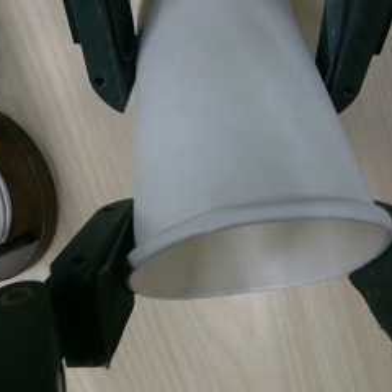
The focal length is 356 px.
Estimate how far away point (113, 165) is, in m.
0.188
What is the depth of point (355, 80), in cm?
9.6
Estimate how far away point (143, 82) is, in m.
0.084
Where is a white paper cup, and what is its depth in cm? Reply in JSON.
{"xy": [247, 156], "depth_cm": 6.0}
